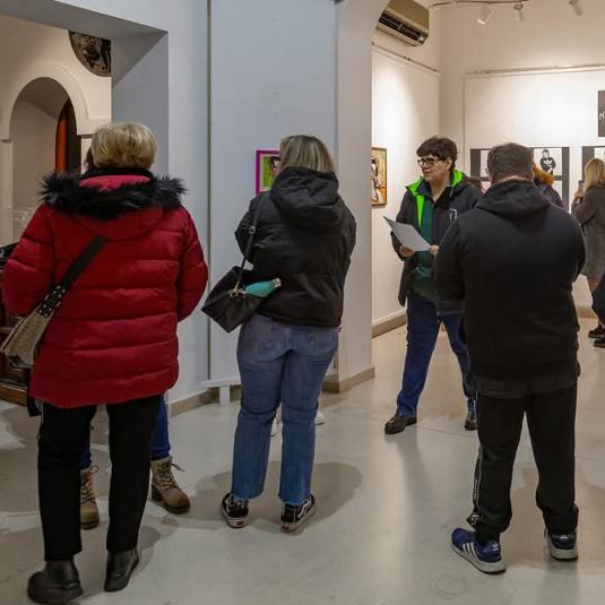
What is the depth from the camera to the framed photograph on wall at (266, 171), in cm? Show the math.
Edge pixels: (263, 149), (263, 191)
Physical size across the line of sight ≈ 27.3 cm
Apparent size = 191 - 149 = 42 px
Focal length ≈ 770 px
Distance = focal length × physical size / apparent size = 770 × 27.3 / 42 = 500.5 cm
